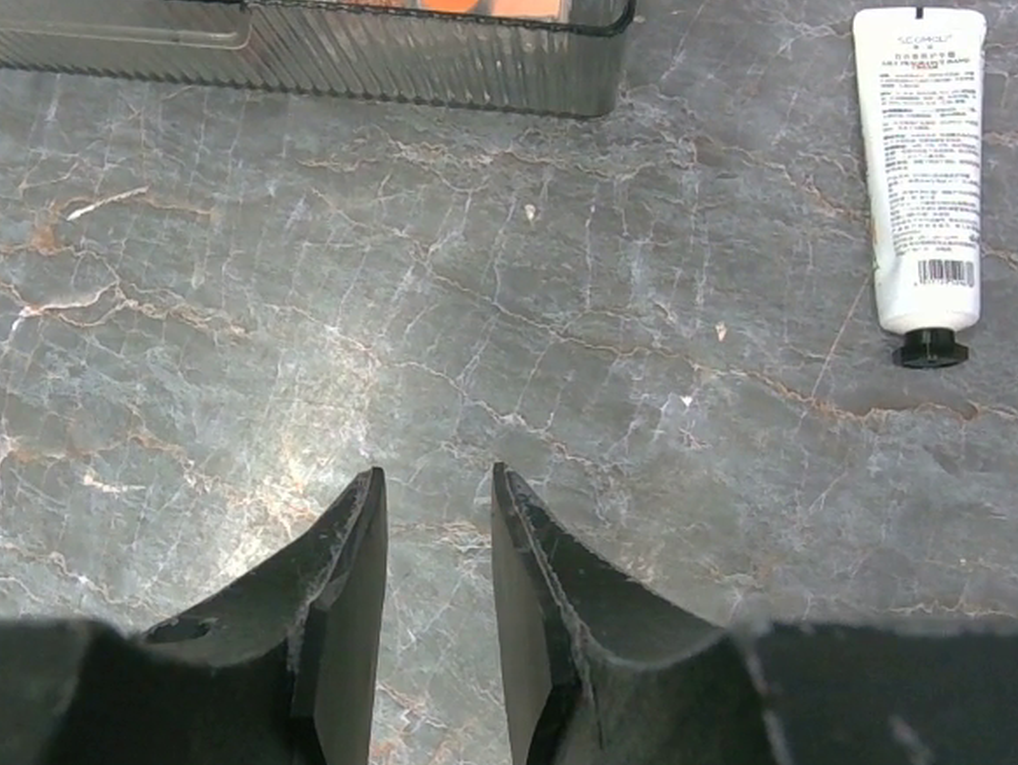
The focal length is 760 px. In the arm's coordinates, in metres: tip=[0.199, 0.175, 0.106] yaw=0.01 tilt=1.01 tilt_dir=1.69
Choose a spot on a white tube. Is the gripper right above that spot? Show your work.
White tube: pixel (920, 44)
Spot straight below the gripper: (491, 488)
Error right in the image ≈ 0.134 m
Error up in the image ≈ 0.136 m
Image right, in the arm's axes = (cos(yaw), sin(yaw)) = (cos(0.01), sin(0.01)) = (1.000, 0.010)
Image up, in the arm's axes = (-sin(yaw), cos(yaw)) = (-0.010, 1.000)
Move = error right × image right + error up × image up = 0.134 × (1.000, 0.010) + 0.136 × (-0.010, 1.000) = (0.133, 0.137) m
New position = tip + move = (0.199, 0.175) + (0.133, 0.137) = (0.332, 0.312) m
Length of the move = √(0.133² + 0.137²) = 0.191 m
Lined up (within 0.02 m)? 0.191 ≥ 0.02, so no
